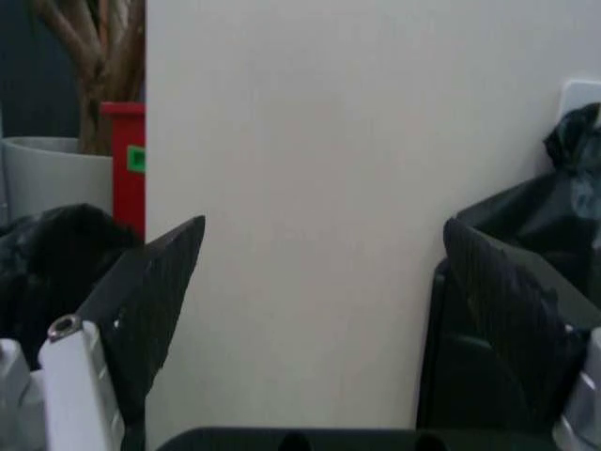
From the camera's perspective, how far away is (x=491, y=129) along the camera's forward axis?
40.7 cm

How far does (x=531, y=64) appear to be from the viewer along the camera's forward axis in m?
0.391

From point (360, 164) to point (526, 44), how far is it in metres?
0.239

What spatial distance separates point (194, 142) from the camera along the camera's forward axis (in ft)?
1.502

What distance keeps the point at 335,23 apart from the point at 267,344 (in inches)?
14.73

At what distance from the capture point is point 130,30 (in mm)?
759

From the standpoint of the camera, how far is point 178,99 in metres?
0.452

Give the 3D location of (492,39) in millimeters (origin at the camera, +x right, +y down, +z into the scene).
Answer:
(253, -183, 392)

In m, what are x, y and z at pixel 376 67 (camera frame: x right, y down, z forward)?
(0.106, -0.164, 0.414)

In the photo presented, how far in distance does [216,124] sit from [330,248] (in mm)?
219

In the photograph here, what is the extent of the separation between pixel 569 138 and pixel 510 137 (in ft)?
0.198

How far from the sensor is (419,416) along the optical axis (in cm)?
44.2

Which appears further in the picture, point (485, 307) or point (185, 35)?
point (185, 35)

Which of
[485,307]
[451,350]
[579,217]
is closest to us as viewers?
[485,307]

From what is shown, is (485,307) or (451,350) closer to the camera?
(485,307)

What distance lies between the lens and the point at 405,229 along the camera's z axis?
1.440 feet

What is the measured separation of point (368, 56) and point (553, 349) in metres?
0.396

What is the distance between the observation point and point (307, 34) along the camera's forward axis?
41.8 cm

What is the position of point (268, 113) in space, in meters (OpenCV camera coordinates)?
(-0.045, -0.124, 0.440)

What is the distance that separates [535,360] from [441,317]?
37.7cm

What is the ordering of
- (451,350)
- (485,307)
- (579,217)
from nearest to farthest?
(485,307) → (579,217) → (451,350)

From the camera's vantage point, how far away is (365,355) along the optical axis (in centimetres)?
47.2

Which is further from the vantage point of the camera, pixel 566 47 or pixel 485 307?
pixel 566 47
